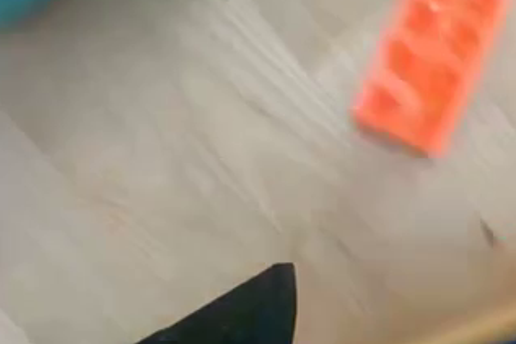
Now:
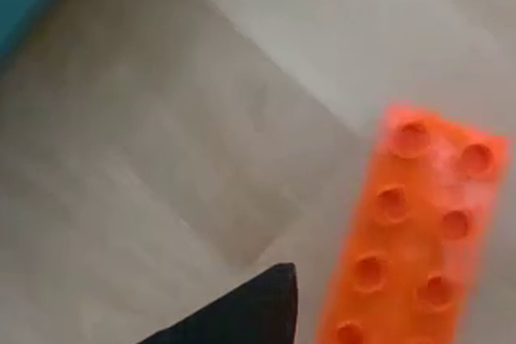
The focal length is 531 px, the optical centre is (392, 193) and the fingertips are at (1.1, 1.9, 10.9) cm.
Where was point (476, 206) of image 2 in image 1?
[481, 27]
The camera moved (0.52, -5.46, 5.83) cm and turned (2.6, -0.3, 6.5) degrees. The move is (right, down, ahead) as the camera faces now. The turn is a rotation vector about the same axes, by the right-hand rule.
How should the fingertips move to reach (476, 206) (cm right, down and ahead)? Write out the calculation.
In image 1: (481, 27)
Lens distortion: small
Corrected for the turn = (481, 27) rotated by (-2.6, 0.3, -6.5) degrees = (465, 44)
Disparity in y = 44 − 206 = -162 px
Pixels from centre = 44 − 193 = -149 px
Depth = (focal length × move down − pixels from centre × move ahead) / disparity = (531 × (-5.46) − (-149) × 5.83) / (-162) = (-2899.26 − (-868.67)) / (-162) = -2030.59 / (-162) = 12.5 cm
Right of the camera = (x − centre x) × depth / focal length = (476 − 392) × 12.5 / 531 = 2.0 cm
Down from the camera = (y − centre y) × depth / focal length = (206 − 193) × 12.5 / 531 = 0.3 cm
From the fingertips = (right, down, depth) − fingertips = (2.0, 0.3, 12.5) − (1.1, 1.9, 10.9) = (0.9, -1.6, 1.6) cm
Would closing now pinch that exact spot? no
